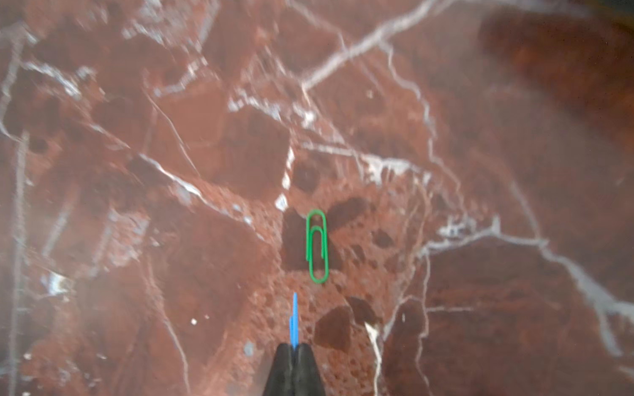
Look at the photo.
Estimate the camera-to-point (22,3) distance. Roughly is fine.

18 centimetres

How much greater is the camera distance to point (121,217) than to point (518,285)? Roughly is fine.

2 centimetres

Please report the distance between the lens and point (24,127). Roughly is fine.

16 centimetres

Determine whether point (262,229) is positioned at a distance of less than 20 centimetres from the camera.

Yes

